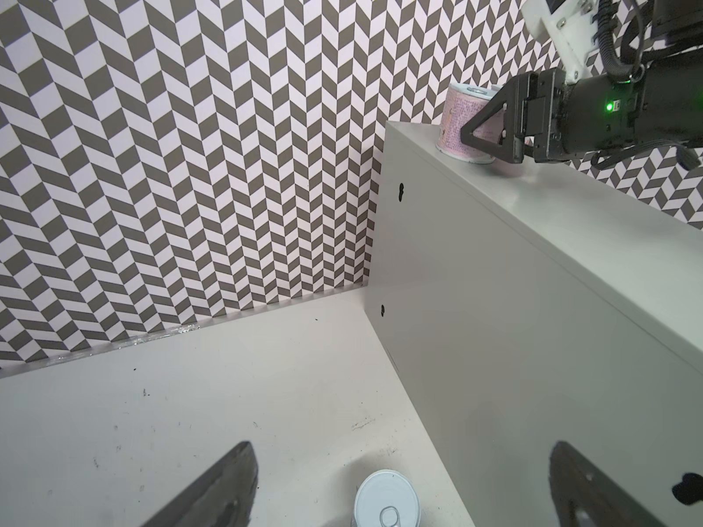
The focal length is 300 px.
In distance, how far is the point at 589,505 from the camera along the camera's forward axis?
0.185 ft

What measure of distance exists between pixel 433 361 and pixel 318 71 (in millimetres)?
442

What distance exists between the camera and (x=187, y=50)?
0.437m

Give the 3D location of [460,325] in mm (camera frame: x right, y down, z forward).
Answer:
(128, 68, 322)

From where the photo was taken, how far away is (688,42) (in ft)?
0.593

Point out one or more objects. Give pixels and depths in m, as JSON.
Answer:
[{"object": "floor can", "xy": [386, 502], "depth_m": 0.312}]

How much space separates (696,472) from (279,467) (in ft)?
1.377

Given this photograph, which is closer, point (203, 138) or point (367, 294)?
point (203, 138)

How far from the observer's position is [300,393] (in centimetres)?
47.9

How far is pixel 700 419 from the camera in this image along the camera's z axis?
0.419 ft

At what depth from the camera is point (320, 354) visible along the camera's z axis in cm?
53.8

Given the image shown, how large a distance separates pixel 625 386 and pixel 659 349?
0.112 ft

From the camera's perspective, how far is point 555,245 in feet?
0.670

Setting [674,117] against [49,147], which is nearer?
[674,117]

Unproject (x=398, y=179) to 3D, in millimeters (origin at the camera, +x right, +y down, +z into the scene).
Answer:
(71, -108, 416)

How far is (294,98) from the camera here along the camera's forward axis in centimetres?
49.1

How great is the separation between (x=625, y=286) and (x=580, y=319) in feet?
0.116

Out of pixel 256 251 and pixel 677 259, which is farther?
pixel 256 251
